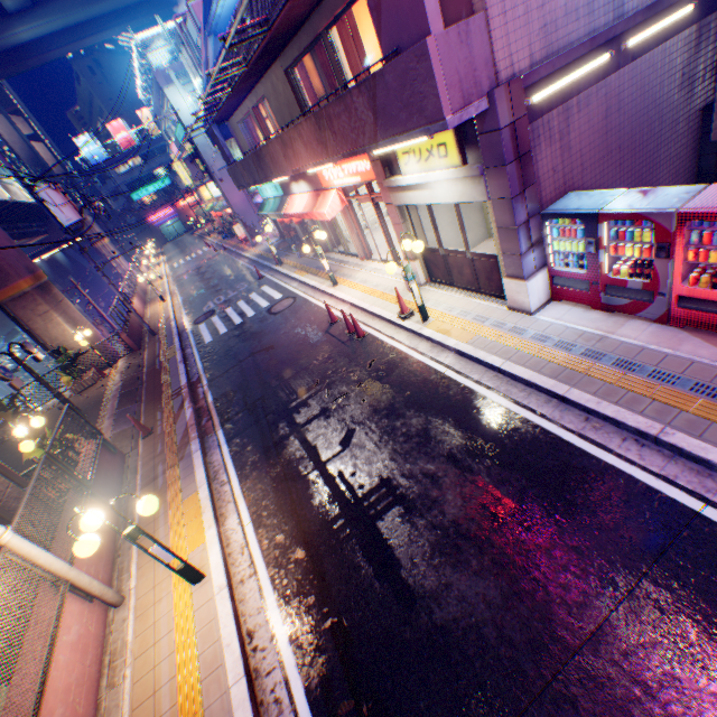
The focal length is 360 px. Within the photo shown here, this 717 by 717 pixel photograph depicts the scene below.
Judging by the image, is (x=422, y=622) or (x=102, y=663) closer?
(x=422, y=622)

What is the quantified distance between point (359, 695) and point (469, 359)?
599cm

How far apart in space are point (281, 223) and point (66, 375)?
526 inches

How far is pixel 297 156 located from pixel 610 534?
11.9 metres

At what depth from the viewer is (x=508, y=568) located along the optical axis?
461 cm

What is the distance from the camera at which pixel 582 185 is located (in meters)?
7.67

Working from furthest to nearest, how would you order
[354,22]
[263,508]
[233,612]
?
[354,22]
[263,508]
[233,612]

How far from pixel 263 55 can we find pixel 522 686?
47.7ft

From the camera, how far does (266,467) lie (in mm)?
7969

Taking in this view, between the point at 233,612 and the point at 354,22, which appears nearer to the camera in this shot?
the point at 233,612

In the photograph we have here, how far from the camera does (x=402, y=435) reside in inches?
280

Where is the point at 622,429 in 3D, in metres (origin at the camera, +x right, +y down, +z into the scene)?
(3.97, 1.07, 5.39)

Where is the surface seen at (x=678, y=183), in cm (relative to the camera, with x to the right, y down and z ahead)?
(833, -457, 934)

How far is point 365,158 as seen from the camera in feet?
32.9

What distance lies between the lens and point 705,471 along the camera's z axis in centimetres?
456

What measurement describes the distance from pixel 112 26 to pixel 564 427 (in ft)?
215

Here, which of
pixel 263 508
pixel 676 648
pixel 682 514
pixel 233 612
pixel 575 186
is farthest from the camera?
pixel 575 186

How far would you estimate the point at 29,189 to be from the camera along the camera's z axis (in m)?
15.4

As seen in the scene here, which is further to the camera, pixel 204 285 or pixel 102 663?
pixel 204 285

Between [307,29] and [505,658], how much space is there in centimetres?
1339

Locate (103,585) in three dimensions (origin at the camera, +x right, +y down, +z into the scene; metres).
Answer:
(-4.35, 3.87, 6.12)

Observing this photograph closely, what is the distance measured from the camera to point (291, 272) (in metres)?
18.6

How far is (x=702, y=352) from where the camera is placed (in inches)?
223
